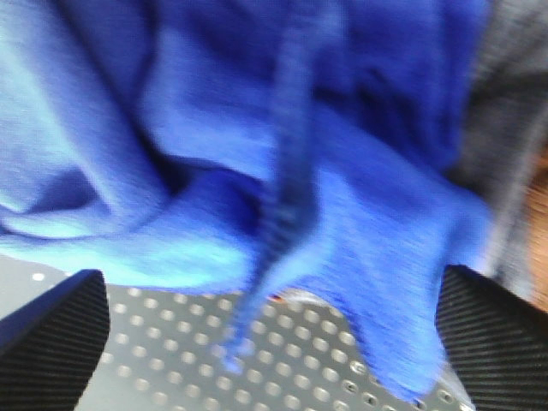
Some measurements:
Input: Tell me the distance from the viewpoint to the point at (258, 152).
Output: roughly 13.5 centimeters
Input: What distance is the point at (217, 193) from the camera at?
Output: roughly 14.2 centimeters
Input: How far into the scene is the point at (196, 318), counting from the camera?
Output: roughly 21.9 centimeters
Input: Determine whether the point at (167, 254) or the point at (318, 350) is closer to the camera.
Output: the point at (167, 254)
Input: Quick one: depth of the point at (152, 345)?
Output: roughly 21.1 centimeters
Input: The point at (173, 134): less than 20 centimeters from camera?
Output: yes
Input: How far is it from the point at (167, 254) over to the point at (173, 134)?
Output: roughly 4.0 centimeters
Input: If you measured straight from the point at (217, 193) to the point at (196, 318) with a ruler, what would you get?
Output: roughly 10.3 centimeters
